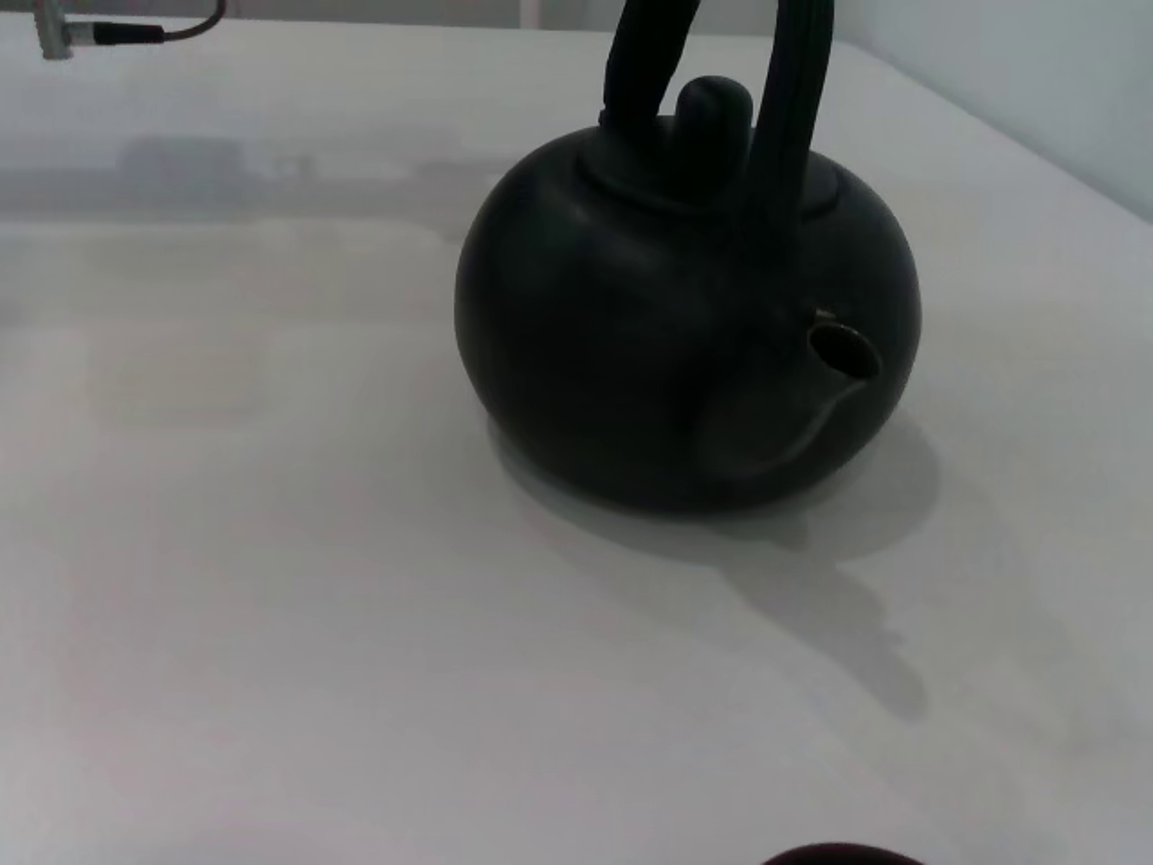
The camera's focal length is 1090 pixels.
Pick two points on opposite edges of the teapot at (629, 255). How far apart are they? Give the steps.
True size: about 12.1 cm
Edges: (462, 255), (910, 255)
Apparent size = 910 - 462 = 448 px
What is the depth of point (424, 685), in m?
0.244
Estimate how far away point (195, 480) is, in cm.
29.7
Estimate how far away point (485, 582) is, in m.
0.273
